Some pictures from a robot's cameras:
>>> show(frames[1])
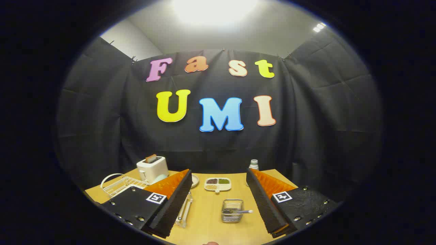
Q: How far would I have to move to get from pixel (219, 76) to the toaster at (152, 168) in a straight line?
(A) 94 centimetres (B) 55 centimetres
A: (A)
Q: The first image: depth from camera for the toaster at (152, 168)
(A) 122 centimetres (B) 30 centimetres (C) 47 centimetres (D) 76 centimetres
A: (C)
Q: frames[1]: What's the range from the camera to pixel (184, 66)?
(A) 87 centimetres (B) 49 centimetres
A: (A)
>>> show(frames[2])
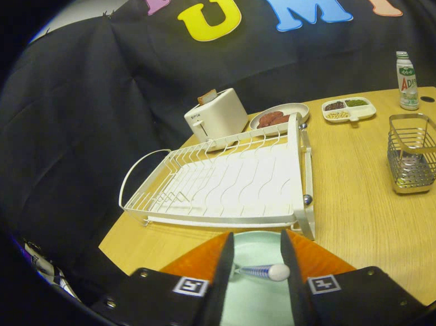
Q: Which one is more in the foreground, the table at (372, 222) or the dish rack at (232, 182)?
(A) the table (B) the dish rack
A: (A)
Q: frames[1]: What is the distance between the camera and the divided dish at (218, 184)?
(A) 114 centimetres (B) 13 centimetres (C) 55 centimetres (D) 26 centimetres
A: (C)
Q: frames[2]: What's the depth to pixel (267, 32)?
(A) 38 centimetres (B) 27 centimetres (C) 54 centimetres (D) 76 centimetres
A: (C)
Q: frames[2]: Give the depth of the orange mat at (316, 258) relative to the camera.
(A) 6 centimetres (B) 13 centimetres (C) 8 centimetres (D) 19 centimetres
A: (C)
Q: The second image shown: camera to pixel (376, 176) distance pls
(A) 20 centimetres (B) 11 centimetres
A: (A)
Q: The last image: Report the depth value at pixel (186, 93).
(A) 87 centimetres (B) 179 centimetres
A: (A)
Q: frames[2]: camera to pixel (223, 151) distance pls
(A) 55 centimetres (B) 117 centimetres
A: (A)
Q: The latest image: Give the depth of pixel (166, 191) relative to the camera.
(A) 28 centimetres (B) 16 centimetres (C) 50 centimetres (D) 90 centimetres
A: (C)
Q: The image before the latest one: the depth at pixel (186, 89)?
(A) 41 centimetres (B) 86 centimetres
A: (B)
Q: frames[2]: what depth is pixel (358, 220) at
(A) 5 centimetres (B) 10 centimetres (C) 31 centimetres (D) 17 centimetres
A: (D)
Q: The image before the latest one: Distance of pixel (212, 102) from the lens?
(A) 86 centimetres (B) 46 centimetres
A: (A)
